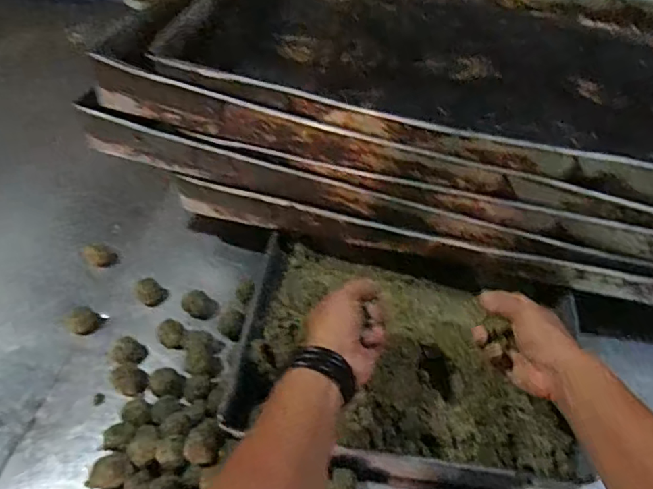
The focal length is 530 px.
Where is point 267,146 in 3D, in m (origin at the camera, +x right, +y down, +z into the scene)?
(-0.062, -0.106, 0.575)

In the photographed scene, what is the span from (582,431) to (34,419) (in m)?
0.544

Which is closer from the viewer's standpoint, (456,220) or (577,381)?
(577,381)

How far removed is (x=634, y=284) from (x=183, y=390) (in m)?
0.509

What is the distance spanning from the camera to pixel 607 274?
578mm

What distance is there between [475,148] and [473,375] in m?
0.256

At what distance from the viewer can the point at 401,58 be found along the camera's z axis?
652mm

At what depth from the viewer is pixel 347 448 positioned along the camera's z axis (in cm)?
52.3

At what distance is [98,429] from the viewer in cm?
59.2

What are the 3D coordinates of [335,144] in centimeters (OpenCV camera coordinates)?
(1.0, -10.4, 54.3)

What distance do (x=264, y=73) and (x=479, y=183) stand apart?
0.286 metres

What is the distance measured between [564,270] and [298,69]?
1.288ft

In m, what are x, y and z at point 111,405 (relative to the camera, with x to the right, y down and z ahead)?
(-0.228, 0.171, 0.609)

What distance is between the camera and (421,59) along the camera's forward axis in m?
0.651

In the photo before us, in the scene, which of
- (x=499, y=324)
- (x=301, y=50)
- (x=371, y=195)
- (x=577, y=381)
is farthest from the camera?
(x=301, y=50)

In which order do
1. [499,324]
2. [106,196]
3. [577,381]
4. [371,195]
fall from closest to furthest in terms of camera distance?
[577,381] < [499,324] < [371,195] < [106,196]

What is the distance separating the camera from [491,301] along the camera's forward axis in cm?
53.5

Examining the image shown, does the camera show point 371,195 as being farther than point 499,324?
Yes

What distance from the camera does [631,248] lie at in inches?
21.54

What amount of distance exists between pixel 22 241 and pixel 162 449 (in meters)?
0.394

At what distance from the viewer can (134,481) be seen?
1.715 feet

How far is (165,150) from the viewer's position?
2.050ft

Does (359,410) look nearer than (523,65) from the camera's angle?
Yes
